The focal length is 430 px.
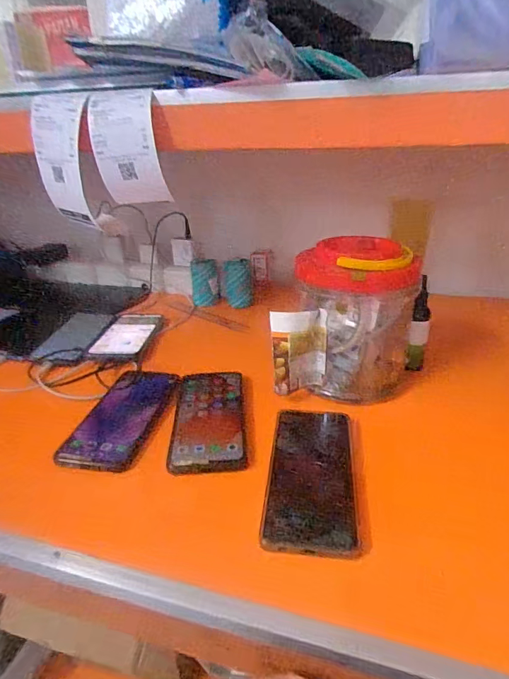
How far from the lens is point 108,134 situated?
49.3 centimetres

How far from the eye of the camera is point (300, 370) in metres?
0.50

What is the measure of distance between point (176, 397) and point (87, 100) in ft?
1.19

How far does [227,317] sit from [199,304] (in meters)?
0.07

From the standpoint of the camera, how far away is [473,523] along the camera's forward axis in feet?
1.60

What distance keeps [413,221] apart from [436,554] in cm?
56.9

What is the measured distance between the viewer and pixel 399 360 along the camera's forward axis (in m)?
0.51

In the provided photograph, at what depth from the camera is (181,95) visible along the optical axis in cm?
48.5

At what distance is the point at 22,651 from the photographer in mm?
812

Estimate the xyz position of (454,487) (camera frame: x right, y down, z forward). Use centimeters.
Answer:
(23.4, 17.3, 49.8)

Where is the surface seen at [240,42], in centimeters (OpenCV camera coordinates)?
(-1.6, -33.7, 48.2)

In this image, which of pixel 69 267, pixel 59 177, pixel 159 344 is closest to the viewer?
pixel 59 177

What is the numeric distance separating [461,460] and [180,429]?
1.082ft

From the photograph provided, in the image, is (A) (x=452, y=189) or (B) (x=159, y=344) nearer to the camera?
(B) (x=159, y=344)

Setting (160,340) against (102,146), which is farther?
(160,340)

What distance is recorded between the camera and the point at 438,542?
484 mm

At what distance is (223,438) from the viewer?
442mm

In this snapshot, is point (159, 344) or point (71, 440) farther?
point (159, 344)

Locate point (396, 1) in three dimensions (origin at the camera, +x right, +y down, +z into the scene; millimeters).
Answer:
(169, -402, 506)

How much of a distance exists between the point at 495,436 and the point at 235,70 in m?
0.52

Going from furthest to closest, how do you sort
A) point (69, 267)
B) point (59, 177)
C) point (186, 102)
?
point (69, 267), point (59, 177), point (186, 102)

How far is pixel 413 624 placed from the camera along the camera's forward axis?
454mm

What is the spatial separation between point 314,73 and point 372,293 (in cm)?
25.9
